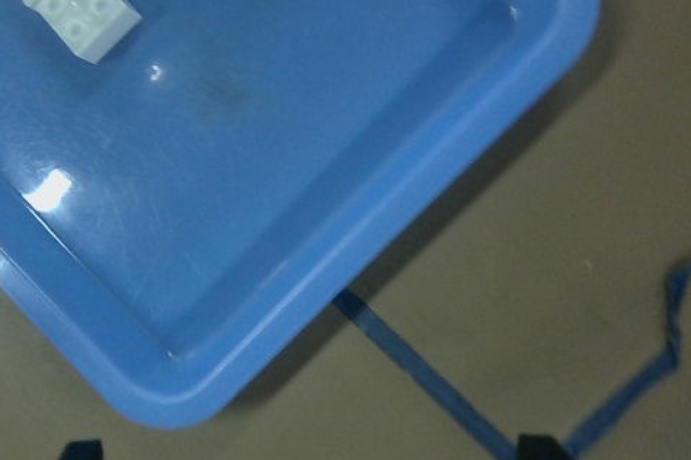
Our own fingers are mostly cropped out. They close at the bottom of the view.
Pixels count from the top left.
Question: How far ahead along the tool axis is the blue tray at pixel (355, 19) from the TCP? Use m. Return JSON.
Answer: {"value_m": 0.150}

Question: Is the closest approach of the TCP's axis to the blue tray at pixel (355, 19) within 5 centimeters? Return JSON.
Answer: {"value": false}

